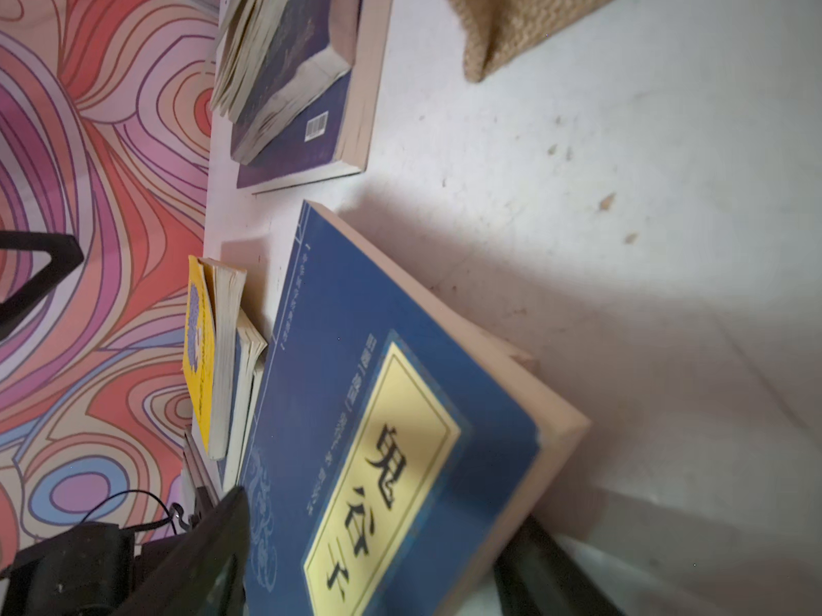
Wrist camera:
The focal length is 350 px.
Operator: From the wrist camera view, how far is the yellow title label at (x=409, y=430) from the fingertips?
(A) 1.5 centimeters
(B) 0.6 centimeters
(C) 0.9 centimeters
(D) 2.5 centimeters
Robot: D
